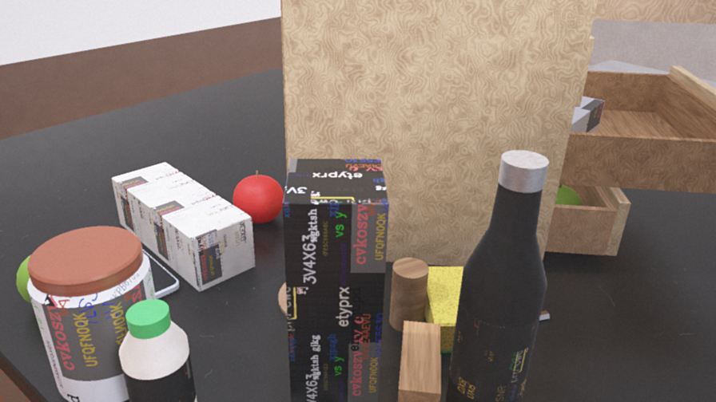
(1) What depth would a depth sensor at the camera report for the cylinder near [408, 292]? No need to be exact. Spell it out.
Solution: twenty-one inches
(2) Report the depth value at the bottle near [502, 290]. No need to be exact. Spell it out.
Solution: fifteen inches
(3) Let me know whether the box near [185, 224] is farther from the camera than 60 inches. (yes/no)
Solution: no
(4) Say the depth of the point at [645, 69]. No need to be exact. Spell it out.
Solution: sixty-one inches
